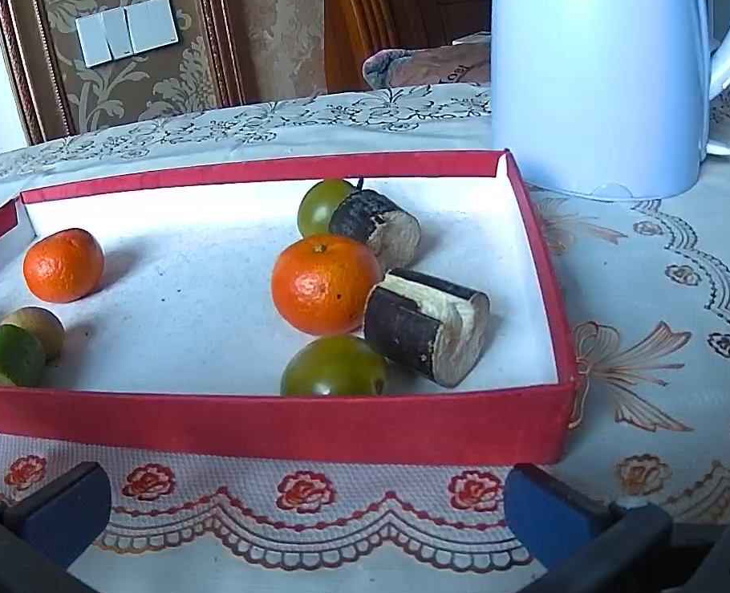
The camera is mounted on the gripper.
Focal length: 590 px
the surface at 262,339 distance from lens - 10 inches
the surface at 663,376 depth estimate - 8 inches
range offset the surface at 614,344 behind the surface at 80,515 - 5 inches
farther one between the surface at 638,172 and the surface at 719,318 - the surface at 638,172
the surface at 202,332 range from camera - 10 inches
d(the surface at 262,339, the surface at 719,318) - 8 inches
